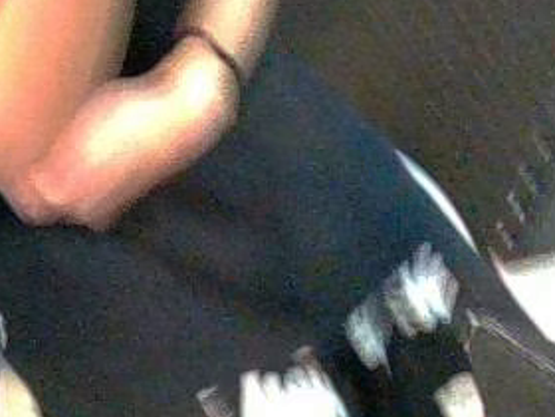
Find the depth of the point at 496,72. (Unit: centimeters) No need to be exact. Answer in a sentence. The picture puts the point at 496,72 at a depth of 97 cm.
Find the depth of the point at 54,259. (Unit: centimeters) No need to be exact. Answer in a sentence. The picture puts the point at 54,259 at a depth of 46 cm.
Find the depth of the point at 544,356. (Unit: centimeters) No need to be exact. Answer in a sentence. The picture puts the point at 544,356 at a depth of 10 cm.
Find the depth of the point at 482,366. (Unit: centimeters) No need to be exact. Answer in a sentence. The picture puts the point at 482,366 at a depth of 11 cm.
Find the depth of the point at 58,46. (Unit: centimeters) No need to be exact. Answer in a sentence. The picture puts the point at 58,46 at a depth of 37 cm.
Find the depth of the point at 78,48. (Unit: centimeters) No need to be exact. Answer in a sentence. The picture puts the point at 78,48 at a depth of 38 cm.
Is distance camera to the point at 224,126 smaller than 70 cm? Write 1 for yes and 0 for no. 1
